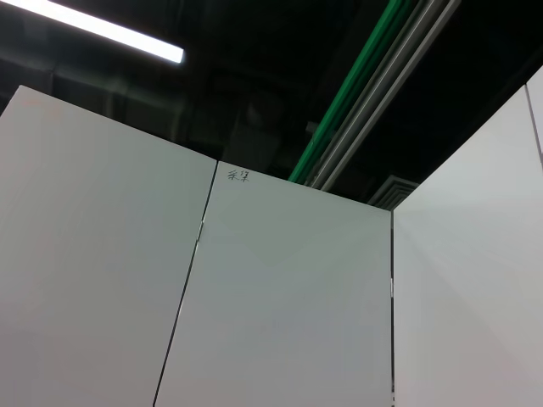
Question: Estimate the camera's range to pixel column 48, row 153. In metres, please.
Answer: 0.890 metres

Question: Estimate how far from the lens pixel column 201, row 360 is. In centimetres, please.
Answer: 84.7 centimetres

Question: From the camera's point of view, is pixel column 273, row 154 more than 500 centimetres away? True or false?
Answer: false

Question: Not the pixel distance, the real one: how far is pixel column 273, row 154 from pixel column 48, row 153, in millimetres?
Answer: 1707 millimetres

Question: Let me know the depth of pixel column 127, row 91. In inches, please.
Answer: 92.8 inches

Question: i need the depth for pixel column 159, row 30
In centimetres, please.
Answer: 205.0 centimetres

